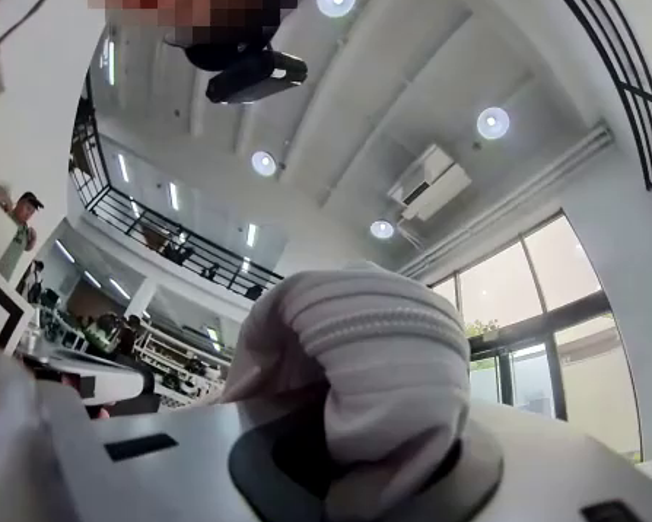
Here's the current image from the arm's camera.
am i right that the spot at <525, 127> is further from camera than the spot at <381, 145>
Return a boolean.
false
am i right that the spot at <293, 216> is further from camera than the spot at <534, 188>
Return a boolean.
true
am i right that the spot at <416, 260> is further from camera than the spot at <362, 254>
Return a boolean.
false
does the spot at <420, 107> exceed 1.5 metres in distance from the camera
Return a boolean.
true
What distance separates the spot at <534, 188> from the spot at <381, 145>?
distance from the spot at <534, 188> to the spot at <381, 145> is roughly 3.31 metres
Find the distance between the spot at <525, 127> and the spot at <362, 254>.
The segment joining the spot at <525, 127> and the spot at <362, 254> has a length of 5.21 metres.
